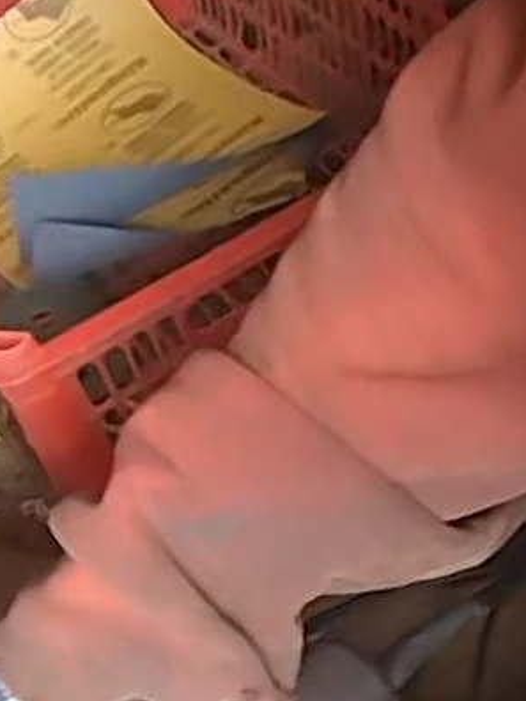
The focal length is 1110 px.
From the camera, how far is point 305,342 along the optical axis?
33.0cm

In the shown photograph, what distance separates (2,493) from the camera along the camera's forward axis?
0.635 m

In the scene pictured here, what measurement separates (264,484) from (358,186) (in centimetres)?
9.0

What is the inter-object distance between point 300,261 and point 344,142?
1.459ft

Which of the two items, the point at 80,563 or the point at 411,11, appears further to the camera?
the point at 411,11

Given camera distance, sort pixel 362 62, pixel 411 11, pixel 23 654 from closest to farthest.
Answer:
1. pixel 23 654
2. pixel 411 11
3. pixel 362 62

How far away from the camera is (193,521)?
0.323 metres

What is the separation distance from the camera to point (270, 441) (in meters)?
0.324

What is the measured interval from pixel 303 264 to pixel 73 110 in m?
0.560

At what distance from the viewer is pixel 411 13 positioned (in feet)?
2.124

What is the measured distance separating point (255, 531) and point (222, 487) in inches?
0.68

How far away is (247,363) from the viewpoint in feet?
1.113

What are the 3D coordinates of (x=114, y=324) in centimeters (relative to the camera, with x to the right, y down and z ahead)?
(-7.0, -1.2, 51.8)

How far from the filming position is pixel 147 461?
0.326 m

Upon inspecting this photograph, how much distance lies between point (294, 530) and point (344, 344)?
0.186 ft

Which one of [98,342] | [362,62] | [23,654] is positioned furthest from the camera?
[362,62]

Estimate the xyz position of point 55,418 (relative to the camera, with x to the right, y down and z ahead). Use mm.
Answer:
(-100, 33, 528)

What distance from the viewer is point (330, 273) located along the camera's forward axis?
32.6 centimetres

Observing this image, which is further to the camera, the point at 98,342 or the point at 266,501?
the point at 98,342

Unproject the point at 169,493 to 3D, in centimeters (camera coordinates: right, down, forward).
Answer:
(-2.7, 4.2, 32.2)

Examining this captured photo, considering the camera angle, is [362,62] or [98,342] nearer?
[98,342]

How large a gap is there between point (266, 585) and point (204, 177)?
1.507ft

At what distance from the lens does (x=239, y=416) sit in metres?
0.326
